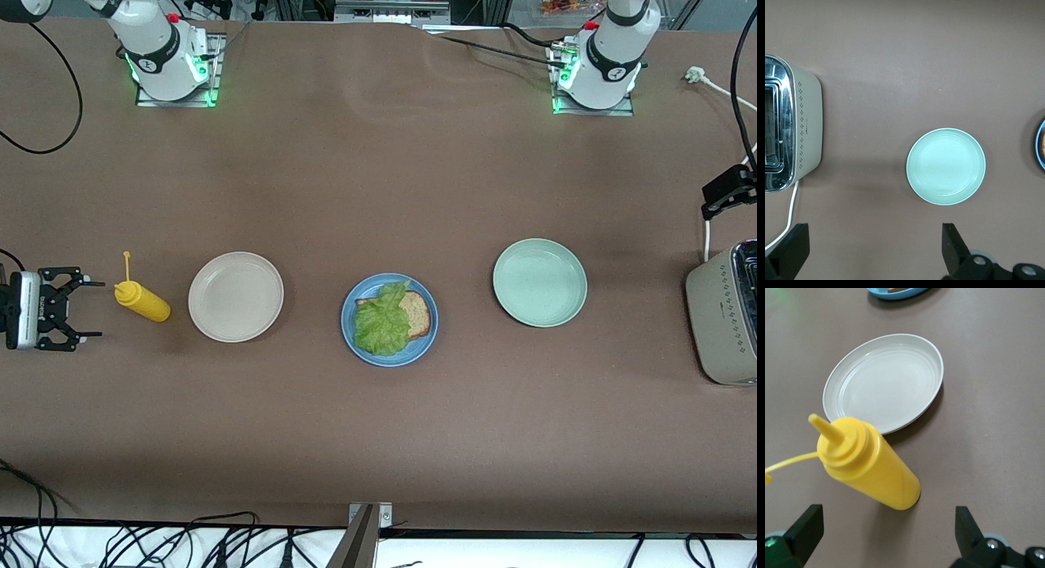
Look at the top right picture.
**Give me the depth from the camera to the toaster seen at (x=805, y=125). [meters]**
0.43 m from the camera.

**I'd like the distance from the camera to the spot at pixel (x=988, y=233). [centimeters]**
It's roughly 62 cm from the lens.

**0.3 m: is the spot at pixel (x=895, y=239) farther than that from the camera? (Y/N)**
Y

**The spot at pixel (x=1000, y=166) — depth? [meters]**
Its depth is about 0.61 m.

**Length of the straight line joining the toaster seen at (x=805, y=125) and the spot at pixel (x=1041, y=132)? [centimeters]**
roughly 57 cm

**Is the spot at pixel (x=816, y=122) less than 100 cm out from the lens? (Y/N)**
Y

